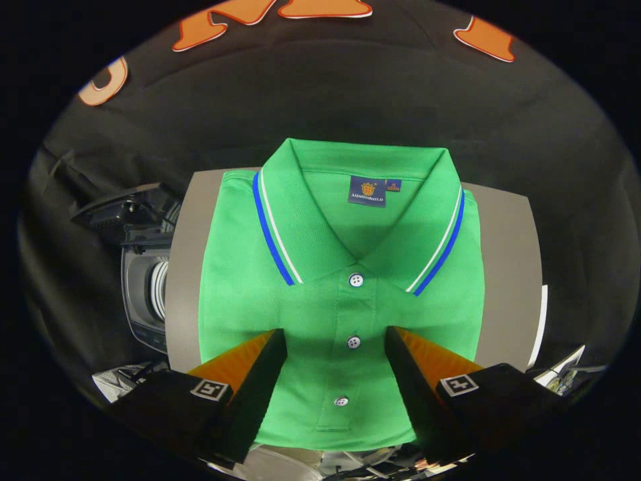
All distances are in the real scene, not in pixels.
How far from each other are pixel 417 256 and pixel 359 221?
60 millimetres

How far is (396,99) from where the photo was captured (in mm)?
386

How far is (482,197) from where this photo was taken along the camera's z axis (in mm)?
207

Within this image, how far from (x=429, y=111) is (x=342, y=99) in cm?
21.6

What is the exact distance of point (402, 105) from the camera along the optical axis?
1.321 feet

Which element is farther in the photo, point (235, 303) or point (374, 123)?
point (374, 123)

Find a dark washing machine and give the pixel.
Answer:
(142, 294)

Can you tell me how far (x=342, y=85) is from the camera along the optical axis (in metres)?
0.360

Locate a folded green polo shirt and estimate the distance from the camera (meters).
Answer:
(308, 300), 0.153 meters

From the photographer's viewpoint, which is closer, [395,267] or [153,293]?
[395,267]

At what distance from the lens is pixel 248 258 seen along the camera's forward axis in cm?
17.1

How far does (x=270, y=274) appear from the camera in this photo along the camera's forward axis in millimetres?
163

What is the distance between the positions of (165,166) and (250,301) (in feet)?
2.709

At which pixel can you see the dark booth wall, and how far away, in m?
(328,93), 0.388 m

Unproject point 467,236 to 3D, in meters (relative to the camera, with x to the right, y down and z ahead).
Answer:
(0.135, -0.006, 0.170)

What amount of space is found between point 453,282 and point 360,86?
47.5cm

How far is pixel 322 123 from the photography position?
0.493m

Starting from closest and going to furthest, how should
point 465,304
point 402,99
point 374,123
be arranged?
point 465,304, point 402,99, point 374,123

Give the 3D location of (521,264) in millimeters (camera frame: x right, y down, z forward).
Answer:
(241, 29, 178)

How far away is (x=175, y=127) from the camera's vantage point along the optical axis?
1.467 feet
